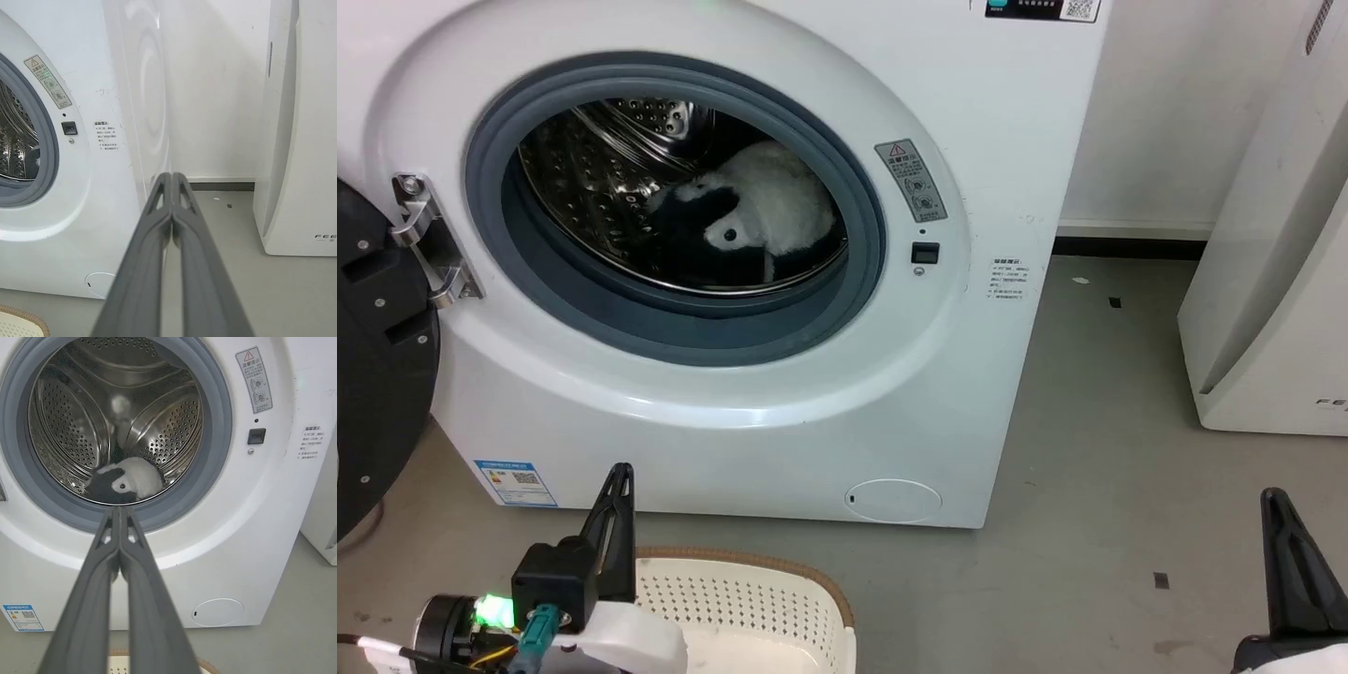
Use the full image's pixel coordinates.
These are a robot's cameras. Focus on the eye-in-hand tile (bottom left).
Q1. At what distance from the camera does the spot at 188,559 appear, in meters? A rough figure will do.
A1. 0.44 m

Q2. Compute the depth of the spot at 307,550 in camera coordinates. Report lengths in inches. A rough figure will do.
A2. 34 in

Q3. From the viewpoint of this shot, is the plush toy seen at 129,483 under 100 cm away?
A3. yes

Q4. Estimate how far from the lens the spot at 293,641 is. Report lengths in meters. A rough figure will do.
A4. 0.59 m

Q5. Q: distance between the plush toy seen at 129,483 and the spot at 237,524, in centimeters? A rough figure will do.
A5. 21 cm

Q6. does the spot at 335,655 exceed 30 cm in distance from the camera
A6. yes

